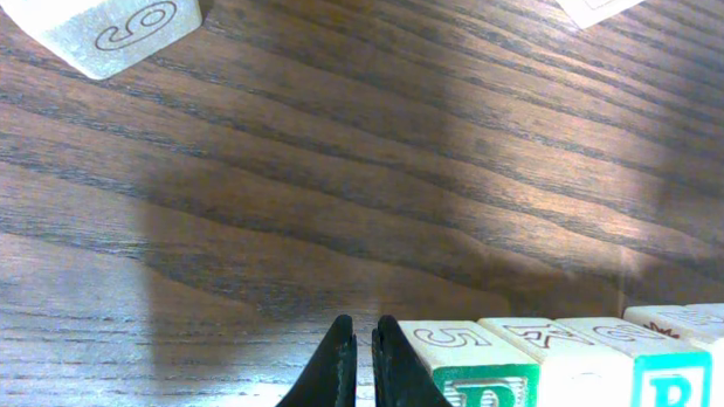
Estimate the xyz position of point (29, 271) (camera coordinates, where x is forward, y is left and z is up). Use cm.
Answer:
(8.7, 7.7, -1.6)

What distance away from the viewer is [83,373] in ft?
0.299

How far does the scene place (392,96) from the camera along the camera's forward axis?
0.360ft

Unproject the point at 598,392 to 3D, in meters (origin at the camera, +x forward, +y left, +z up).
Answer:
(0.097, -0.061, -0.049)

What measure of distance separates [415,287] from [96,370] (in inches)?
3.37

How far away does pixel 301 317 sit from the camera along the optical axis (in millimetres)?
105

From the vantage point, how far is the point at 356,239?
0.109 m

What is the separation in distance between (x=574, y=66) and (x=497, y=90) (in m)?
0.032

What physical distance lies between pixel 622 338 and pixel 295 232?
10.2 cm

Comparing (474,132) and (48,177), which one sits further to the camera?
(474,132)

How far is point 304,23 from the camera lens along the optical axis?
0.335ft

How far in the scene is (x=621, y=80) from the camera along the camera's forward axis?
133mm

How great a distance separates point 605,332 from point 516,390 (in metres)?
0.048

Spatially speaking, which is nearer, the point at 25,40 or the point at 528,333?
the point at 25,40

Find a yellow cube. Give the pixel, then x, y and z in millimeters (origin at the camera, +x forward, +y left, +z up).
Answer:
(570, 366), at (94, -52, -41)

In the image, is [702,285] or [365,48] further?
[702,285]

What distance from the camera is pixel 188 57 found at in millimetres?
94

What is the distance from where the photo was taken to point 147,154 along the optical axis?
0.093m
